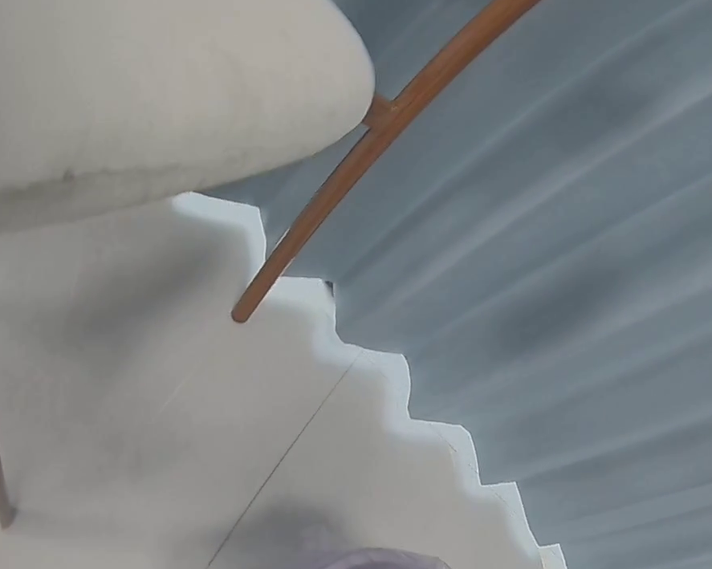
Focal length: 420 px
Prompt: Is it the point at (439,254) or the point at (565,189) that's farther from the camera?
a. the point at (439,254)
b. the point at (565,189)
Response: a. the point at (439,254)

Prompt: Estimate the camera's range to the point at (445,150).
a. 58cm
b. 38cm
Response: a. 58cm

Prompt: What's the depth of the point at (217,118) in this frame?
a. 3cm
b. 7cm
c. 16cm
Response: c. 16cm

